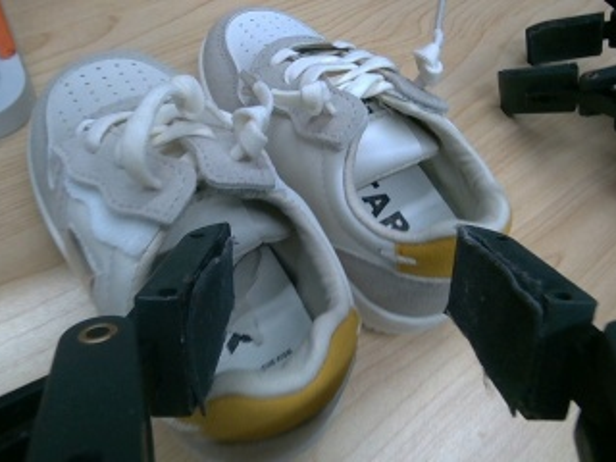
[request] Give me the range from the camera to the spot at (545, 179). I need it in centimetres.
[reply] 22.9 cm
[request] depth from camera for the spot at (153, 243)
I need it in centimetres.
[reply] 8.7 cm
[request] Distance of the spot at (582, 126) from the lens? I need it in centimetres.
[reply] 25.6 cm
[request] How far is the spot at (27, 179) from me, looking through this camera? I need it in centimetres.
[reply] 16.6 cm
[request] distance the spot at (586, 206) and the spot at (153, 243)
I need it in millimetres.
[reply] 230 mm
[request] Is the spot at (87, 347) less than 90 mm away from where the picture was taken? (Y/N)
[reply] Y
